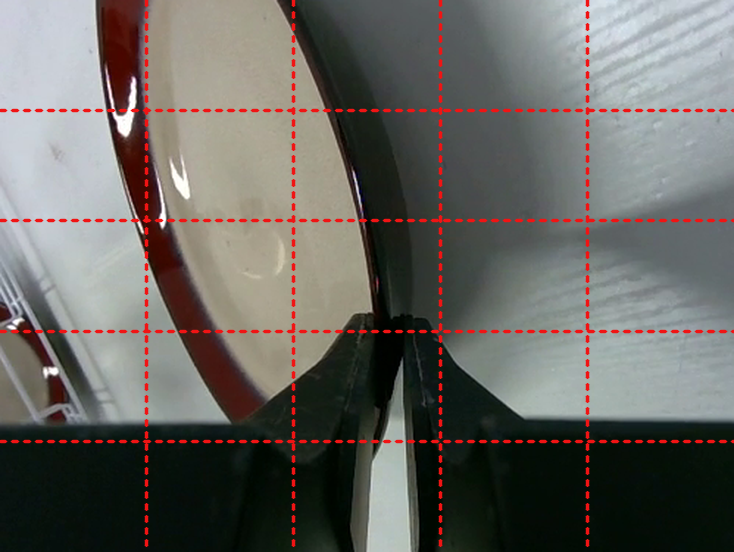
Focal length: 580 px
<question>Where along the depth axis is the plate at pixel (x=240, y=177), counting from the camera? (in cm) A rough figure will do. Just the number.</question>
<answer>22</answer>
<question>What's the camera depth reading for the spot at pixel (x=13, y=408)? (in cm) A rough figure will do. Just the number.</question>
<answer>52</answer>
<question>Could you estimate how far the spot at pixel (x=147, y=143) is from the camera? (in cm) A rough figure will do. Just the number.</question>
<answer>26</answer>
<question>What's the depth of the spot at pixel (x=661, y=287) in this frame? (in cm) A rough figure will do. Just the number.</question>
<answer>14</answer>
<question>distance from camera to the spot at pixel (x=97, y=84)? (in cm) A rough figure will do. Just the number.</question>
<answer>30</answer>
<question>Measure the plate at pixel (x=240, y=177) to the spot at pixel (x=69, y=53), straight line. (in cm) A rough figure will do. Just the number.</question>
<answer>16</answer>
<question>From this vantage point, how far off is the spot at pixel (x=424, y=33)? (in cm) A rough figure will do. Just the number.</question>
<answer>16</answer>
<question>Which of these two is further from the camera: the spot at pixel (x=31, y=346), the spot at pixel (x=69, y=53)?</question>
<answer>spot at pixel (x=31, y=346)</answer>
